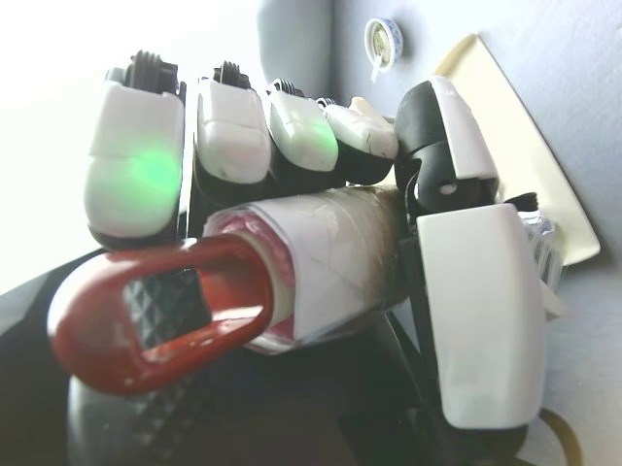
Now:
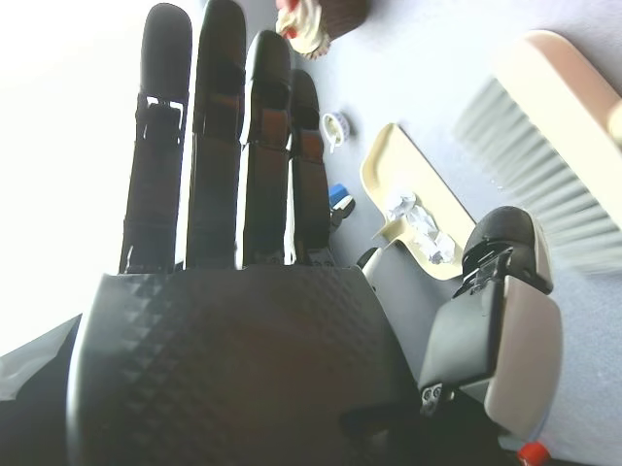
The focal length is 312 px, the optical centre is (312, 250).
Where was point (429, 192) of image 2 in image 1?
[519, 145]
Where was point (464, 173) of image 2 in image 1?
[597, 113]
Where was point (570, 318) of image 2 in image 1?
out of view
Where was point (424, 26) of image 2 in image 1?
out of view
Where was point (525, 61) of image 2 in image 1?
out of view
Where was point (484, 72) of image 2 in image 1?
out of view
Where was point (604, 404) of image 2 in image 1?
out of view
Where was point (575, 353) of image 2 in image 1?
out of view
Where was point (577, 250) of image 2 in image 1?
out of view
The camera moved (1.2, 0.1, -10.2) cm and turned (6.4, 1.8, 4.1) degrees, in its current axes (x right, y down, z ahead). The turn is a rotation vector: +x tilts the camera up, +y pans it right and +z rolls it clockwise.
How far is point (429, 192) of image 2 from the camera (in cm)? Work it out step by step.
In image 1: (519, 145)
Lens distortion: too large to triangulate
Depth by eye ~ 33.3 cm
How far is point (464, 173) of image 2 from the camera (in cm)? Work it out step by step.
In image 1: (597, 113)
Lens distortion: too large to triangulate
Depth by eye ~ 27.9 cm
